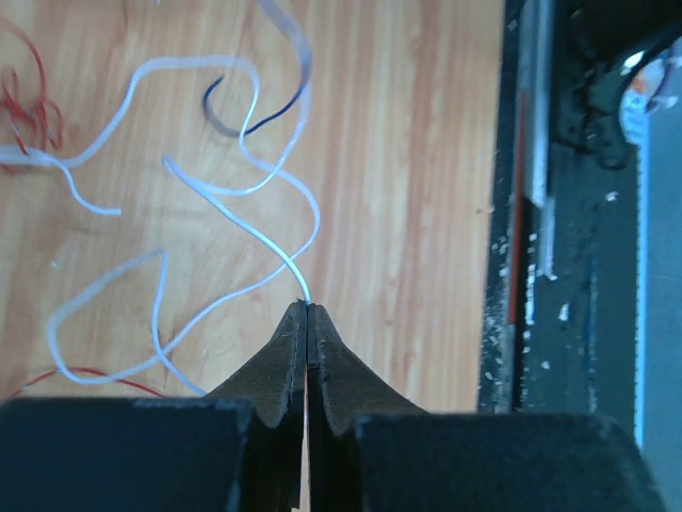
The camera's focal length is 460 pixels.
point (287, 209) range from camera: 25.8 cm
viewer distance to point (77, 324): 20.4 cm
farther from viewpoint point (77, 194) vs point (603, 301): point (603, 301)
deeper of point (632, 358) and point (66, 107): point (632, 358)
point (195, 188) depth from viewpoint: 23.5 cm
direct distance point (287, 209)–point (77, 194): 10.6 cm
